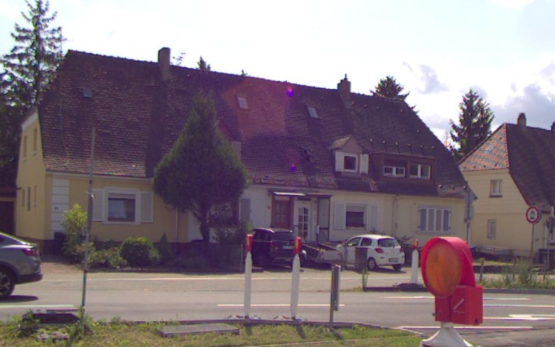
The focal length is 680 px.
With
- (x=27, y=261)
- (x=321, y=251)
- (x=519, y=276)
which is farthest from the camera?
(x=321, y=251)

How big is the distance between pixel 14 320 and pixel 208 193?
725 inches

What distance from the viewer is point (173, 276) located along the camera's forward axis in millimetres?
21135

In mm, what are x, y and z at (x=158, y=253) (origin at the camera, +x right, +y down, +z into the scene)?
(-4654, 3026, 26622)

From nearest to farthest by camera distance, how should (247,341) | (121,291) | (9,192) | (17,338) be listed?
(17,338) → (247,341) → (121,291) → (9,192)

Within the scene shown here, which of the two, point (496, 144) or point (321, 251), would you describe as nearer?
point (321, 251)

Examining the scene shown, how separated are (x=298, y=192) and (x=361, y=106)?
9.08 metres

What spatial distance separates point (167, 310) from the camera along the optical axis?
41.7 ft

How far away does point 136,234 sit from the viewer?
2590cm

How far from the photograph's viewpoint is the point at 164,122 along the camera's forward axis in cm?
3317

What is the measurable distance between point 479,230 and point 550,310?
30.9 metres

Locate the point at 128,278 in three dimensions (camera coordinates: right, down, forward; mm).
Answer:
(-4458, 3021, 20366)

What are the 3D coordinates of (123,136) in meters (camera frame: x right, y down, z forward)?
(-7.02, -1.57, 31.52)

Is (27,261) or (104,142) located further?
(104,142)

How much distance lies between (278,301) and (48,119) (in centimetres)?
1916

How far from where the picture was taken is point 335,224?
35250 millimetres

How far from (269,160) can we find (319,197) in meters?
3.09

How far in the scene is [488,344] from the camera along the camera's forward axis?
34.1ft

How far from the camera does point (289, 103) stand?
38.5 metres

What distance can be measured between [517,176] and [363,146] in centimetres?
1198

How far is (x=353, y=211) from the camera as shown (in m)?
36.0

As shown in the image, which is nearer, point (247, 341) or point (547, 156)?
point (247, 341)

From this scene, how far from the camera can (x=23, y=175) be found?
109 ft
